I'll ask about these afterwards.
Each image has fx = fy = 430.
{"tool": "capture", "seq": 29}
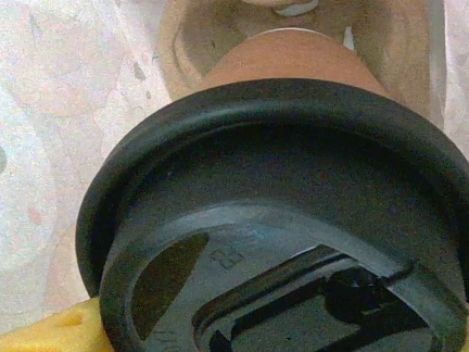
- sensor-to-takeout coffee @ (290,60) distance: 11.6cm
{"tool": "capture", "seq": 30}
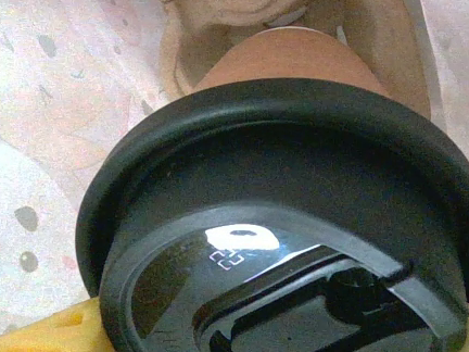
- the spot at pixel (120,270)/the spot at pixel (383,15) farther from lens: The spot at pixel (383,15)
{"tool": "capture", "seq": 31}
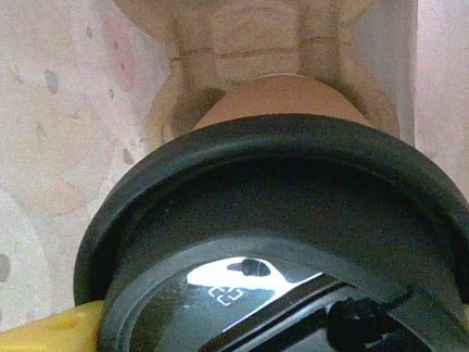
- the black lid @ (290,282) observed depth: 6.7cm
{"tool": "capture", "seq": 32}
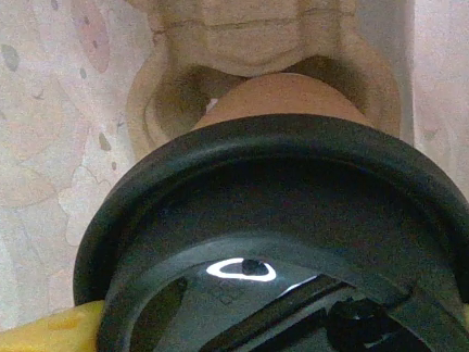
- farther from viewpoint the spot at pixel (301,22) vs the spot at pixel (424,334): The spot at pixel (301,22)
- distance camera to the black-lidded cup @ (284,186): 7.1cm
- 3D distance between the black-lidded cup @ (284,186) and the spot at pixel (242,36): 9.1cm
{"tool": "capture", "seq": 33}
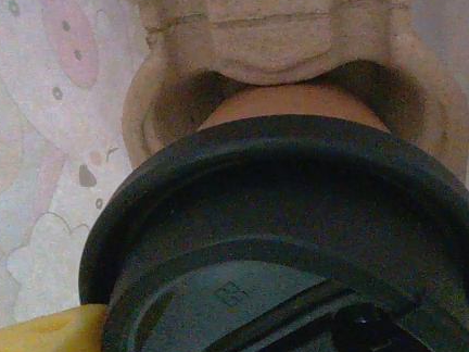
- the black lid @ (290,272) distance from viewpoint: 6.8cm
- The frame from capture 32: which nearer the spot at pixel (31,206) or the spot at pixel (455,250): The spot at pixel (455,250)
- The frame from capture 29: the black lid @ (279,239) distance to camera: 7.3cm
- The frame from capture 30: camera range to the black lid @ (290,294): 7.7cm
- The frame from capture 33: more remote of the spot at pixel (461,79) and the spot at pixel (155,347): The spot at pixel (461,79)
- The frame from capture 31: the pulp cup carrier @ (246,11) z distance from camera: 15.2cm
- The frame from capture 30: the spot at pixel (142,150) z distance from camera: 8.1cm
